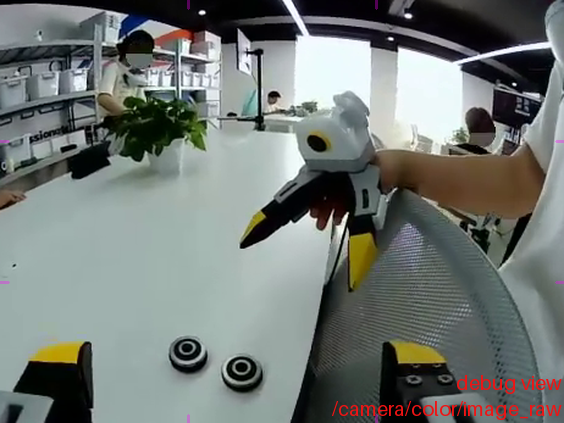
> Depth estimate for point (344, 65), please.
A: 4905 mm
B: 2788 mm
A: 4905 mm
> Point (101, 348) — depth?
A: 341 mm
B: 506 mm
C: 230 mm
C: 230 mm
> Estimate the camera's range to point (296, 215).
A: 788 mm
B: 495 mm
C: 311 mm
C: 311 mm
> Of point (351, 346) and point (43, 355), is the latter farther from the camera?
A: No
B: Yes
A: No
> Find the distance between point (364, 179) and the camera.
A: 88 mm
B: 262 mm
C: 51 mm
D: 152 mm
B: 262 mm
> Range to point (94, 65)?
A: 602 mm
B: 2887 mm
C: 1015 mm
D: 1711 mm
D: 1711 mm
